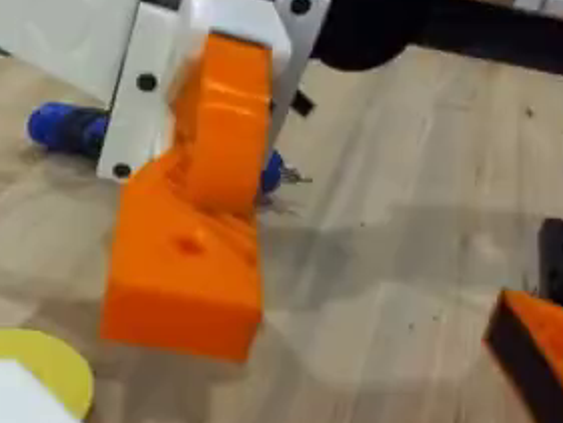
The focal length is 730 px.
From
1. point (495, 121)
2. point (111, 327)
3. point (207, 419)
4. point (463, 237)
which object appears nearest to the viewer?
point (111, 327)

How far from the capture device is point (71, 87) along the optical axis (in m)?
0.704

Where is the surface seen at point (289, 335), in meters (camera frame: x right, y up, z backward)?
(0.004, -0.075, -0.443)

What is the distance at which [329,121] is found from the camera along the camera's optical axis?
73.3 cm

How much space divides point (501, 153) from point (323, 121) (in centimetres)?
16.5

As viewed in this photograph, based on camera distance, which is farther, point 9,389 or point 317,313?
point 317,313

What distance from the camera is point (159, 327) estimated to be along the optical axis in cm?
17.8

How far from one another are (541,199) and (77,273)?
40.2cm

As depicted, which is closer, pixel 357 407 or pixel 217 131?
pixel 217 131

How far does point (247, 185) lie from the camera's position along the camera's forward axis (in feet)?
0.673

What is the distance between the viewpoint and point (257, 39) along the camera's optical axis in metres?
0.234

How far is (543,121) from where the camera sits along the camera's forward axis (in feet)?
2.676

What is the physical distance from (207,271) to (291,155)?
18.74 inches

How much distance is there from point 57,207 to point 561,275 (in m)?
0.346

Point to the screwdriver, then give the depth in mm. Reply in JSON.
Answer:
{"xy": [55, 127], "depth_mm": 567}

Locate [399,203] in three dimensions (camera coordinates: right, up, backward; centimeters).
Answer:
(9.2, 0.5, -61.1)

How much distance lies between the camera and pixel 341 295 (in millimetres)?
488

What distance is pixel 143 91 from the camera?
0.287 meters
